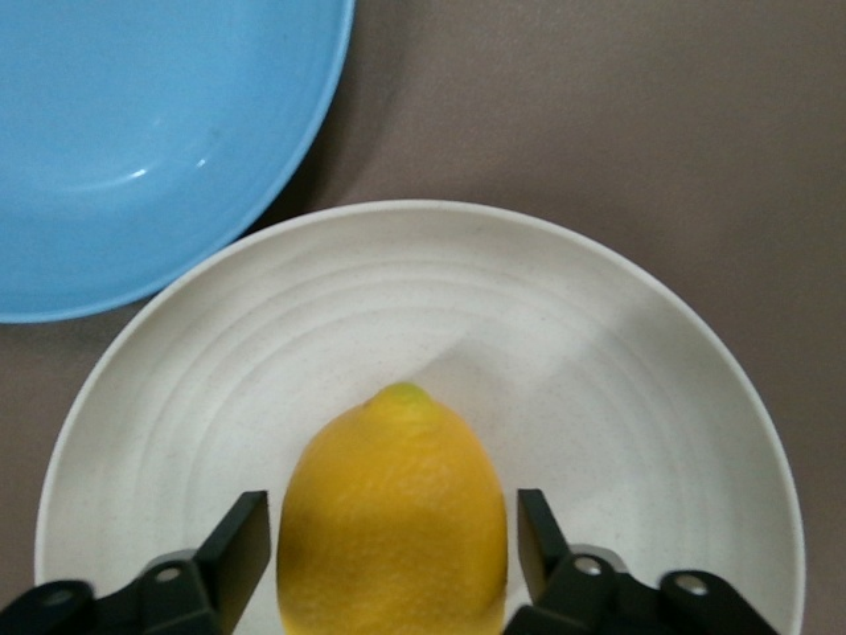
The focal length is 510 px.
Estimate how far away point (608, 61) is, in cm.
16.2
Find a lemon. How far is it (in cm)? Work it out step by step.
Position in the image: (391, 529)
Edges: (283, 509), (504, 509)
Size in pixels = 504 − 283 = 221 px
Actual size ≈ 5.8 cm
Depth = focal length × actual size / size in pixels = 510 × 5.8 / 221 = 13.4 cm
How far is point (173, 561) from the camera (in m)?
0.11
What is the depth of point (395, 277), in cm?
15.3
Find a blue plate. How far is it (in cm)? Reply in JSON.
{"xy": [160, 119], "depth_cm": 15.5}
